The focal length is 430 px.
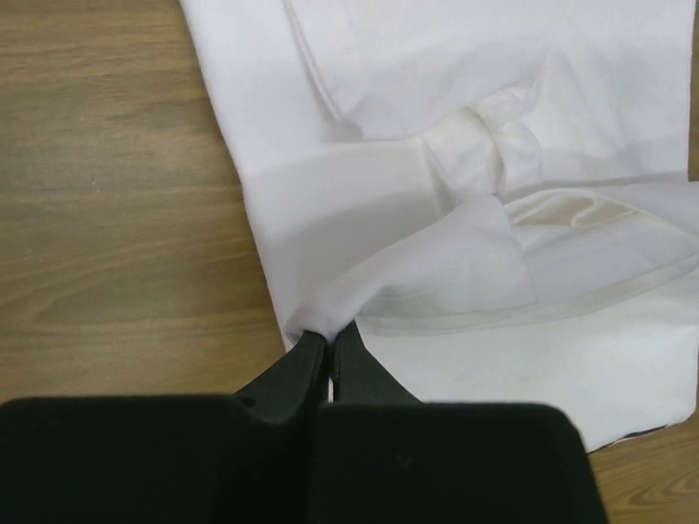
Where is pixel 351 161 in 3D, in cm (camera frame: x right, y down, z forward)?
(-0.1, -4.8, 19.2)

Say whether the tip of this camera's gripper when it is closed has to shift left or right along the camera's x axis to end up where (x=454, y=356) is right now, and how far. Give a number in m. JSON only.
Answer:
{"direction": "right", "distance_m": 0.059}

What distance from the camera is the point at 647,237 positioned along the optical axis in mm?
190

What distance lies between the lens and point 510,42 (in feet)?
0.618

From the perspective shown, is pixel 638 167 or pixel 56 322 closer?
pixel 56 322

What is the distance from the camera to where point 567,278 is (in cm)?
19.4

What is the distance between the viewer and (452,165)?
7.75 inches

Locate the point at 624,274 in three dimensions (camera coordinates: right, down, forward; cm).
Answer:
(12.5, 0.3, 19.5)

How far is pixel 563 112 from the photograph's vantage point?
0.672ft

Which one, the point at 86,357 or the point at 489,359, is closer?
the point at 86,357

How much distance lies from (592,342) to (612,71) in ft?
0.459

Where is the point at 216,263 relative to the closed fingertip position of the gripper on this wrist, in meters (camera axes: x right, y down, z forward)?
(-0.054, -0.020, 0.041)

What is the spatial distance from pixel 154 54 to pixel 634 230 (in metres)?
0.215

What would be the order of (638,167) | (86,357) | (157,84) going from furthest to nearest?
(638,167) → (86,357) → (157,84)

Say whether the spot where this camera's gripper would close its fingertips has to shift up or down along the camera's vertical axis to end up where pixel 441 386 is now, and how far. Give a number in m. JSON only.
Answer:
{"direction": "down", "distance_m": 0.043}

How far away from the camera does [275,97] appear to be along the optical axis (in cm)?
17.7

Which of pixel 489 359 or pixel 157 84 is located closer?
pixel 157 84

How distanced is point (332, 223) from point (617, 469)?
0.276 metres

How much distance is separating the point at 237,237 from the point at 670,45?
23.3cm

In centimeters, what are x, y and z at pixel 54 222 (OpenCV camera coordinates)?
(-12.0, -1.8, 17.0)

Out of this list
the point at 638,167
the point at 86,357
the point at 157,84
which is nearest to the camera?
the point at 157,84

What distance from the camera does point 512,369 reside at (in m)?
0.227

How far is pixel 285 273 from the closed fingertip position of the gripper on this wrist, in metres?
0.056

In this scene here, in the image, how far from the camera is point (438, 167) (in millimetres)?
198

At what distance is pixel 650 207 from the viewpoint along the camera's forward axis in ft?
0.626

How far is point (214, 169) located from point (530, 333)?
0.575 feet
